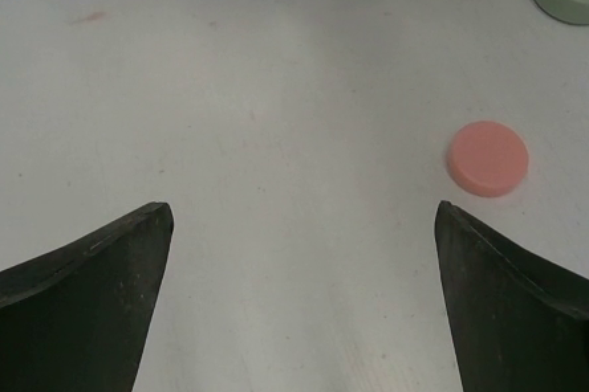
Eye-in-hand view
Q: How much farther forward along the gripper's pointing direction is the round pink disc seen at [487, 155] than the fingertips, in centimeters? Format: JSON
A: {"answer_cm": 15.3}
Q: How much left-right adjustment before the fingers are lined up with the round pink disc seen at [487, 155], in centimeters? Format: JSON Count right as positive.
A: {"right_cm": 12.0}
